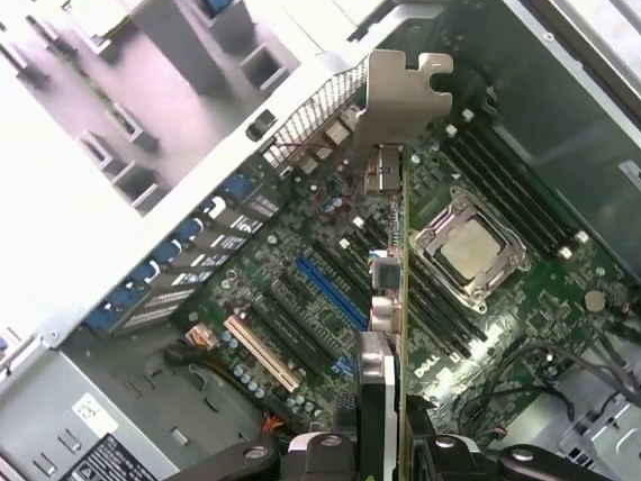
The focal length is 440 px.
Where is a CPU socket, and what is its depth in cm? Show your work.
Position in the image: (468, 248)
Opposite edges: (437, 217), (502, 280)
Size in the image = sqrt((502 - 437)**2 + (280 - 217)**2) = 91 px
Actual size ~ 8.2 cm
Distance from the camera = focal length * actual size / size in the image = 440 * 8.2 / 91 = 39.6 cm
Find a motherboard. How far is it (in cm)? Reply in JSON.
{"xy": [506, 269], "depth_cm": 39.7}
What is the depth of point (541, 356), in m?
0.401
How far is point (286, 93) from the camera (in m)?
0.248
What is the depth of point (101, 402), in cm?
25.4
